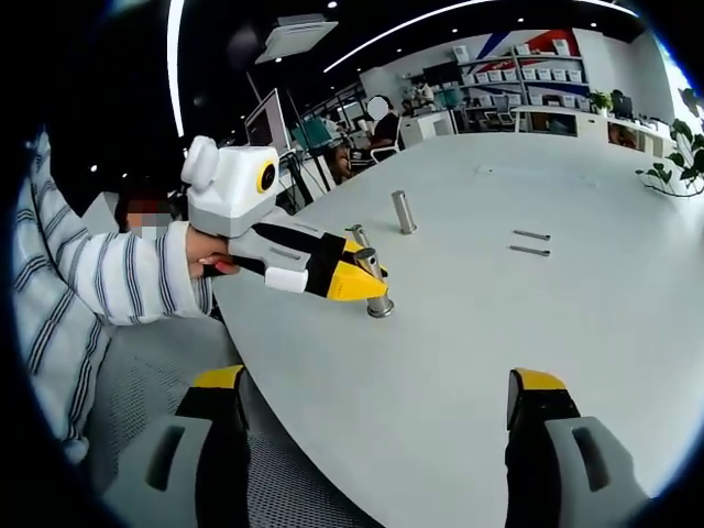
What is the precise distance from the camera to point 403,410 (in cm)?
15.3

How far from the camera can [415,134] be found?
3.062 meters

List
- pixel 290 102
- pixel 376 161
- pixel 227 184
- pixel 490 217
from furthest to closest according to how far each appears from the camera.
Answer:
1. pixel 376 161
2. pixel 290 102
3. pixel 490 217
4. pixel 227 184

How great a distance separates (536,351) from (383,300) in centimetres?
15.3

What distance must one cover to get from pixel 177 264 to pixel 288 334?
0.514 feet

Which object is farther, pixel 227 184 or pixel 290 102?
pixel 290 102

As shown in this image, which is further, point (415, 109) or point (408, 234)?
point (415, 109)

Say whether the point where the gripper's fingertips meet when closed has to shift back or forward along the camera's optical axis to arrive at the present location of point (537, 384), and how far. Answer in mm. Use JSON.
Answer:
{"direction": "back", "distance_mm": 58}

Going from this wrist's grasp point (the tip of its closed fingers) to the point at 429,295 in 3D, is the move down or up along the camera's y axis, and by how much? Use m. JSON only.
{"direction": "up", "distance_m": 0.035}

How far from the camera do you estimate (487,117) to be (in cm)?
351.1

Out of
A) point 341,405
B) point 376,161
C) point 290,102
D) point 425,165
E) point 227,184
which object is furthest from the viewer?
point 376,161

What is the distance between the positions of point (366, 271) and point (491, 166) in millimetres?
490

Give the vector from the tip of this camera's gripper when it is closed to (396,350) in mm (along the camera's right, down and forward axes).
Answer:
(23, 11, 75)

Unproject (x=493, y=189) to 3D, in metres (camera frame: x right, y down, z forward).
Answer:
(0.240, -0.151, 0.376)

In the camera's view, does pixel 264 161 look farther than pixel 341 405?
No

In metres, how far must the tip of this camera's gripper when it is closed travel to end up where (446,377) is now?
0.073

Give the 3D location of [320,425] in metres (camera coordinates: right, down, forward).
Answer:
(-0.038, 0.131, 0.162)

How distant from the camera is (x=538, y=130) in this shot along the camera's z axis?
2.976m

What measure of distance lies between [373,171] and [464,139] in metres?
0.444

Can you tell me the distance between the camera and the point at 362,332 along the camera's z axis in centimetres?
23.1

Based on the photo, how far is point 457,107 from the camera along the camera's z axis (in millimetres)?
3272

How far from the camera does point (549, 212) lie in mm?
265

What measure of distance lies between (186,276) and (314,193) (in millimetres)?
2143

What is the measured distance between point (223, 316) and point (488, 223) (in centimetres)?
46.1

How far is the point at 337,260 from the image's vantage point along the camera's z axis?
0.606 ft

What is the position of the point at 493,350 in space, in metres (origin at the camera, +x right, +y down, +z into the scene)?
(0.104, 0.066, 0.163)

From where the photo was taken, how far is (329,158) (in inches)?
86.50
